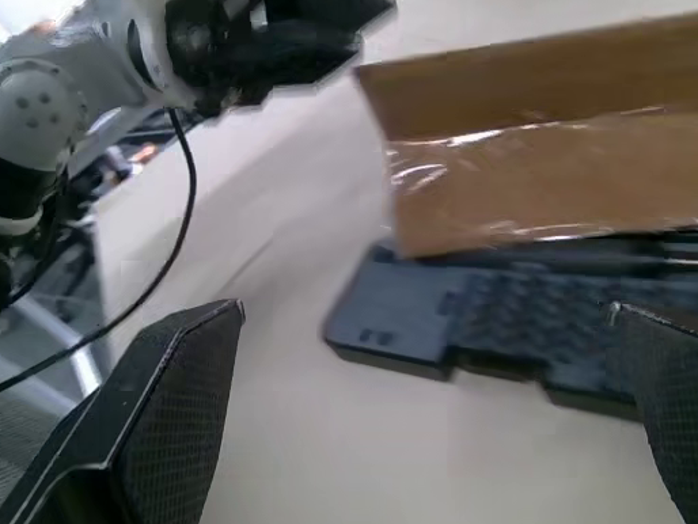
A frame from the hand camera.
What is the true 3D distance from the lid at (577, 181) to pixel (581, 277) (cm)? Approx. 4.5 cm
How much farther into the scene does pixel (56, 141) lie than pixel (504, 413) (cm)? Approx. 7.6 cm
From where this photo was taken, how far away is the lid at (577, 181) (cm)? Approx. 24.4 cm
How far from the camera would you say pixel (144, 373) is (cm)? Approx. 6.7 cm
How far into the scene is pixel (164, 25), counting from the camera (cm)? Approx. 27.1 cm
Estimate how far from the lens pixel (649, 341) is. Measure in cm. Approx. 8.6 cm
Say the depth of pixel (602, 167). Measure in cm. Approx. 24.0 cm
